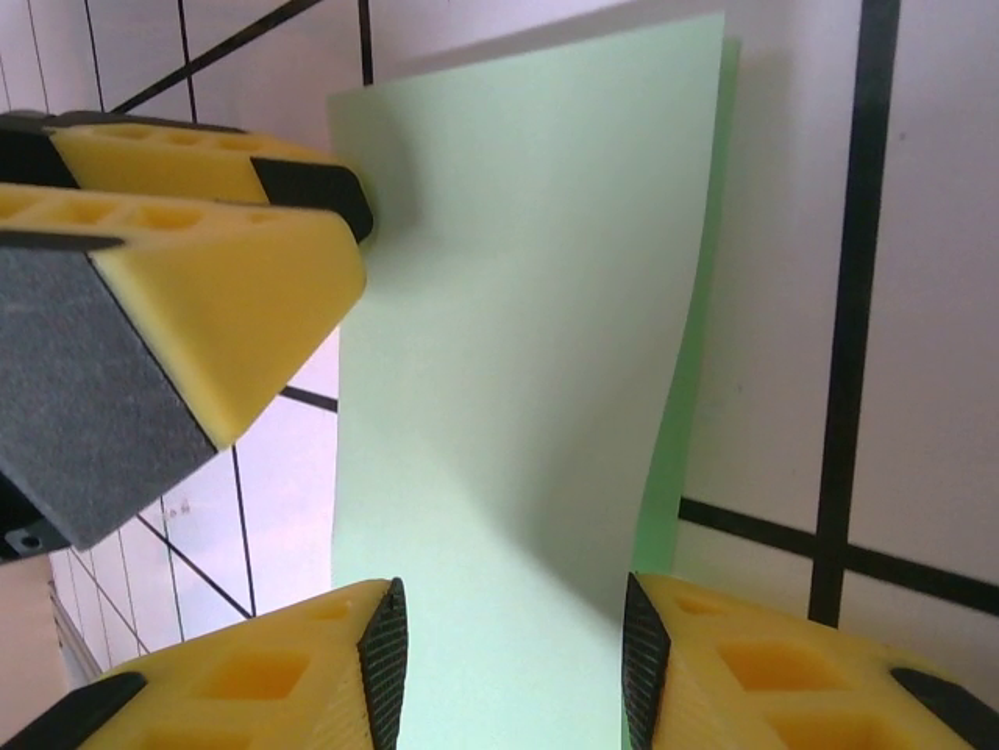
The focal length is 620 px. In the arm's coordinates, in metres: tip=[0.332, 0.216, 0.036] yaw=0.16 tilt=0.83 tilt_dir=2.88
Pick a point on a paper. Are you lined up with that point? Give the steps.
Paper: at (536, 180)
Spot straight below the gripper: (607, 557)
Offset right in the picture ≈ -0.013 m
Offset up in the picture ≈ 0.066 m
Picture right, in the arm's axes = (cos(yaw), sin(yaw)) = (cos(0.16), sin(0.16)) = (0.987, 0.159)
Picture up, in the arm's axes = (-sin(yaw), cos(yaw)) = (-0.159, 0.987)
Move = offset right × picture right + offset up × picture up = -0.013 × (0.987, 0.159) + 0.066 × (-0.159, 0.987) = (-0.023, 0.063) m
Target = tip + move = (0.332, 0.216) + (-0.023, 0.063) = (0.309, 0.279) m
Distance to move = √((-0.023)² + 0.063²) = 0.067 m
Lined up (within 0.02 m)? 0.067 ≥ 0.02, so no
